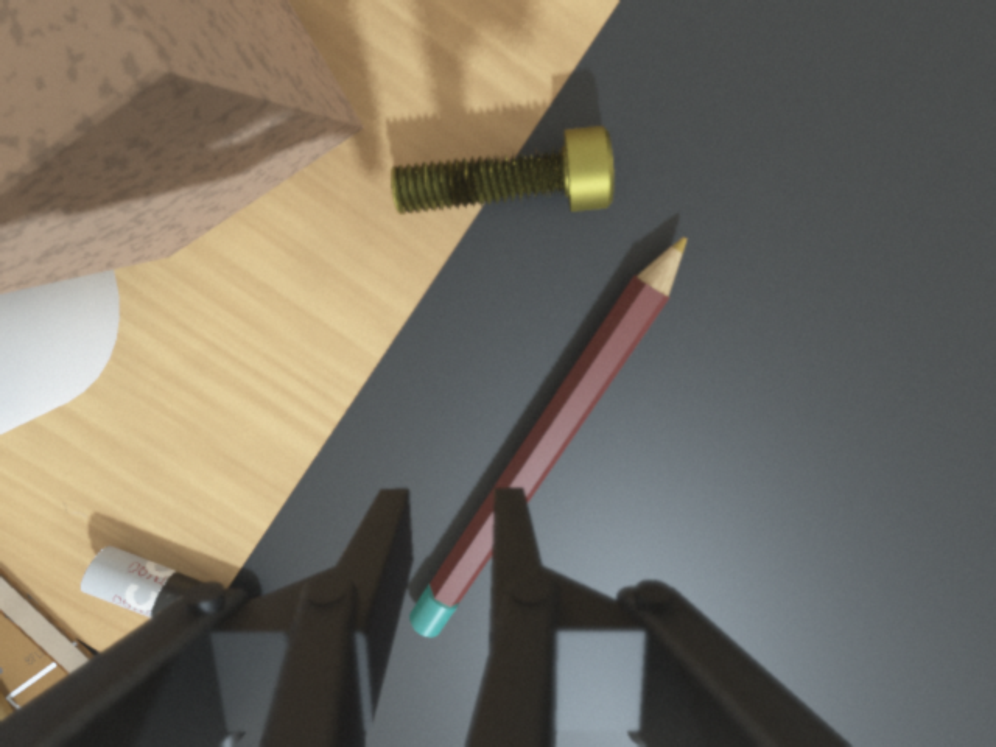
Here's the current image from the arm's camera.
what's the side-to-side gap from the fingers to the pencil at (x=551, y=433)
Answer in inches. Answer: right by 0.8 in
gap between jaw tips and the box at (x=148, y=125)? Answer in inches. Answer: ~3.0 in
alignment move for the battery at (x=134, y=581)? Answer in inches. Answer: left by 3.9 in, down by 2.2 in
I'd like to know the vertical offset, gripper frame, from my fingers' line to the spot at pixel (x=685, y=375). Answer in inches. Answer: up by 0.3 in
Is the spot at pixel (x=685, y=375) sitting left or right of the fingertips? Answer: right
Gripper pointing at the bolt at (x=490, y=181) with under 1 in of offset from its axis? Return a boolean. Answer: false
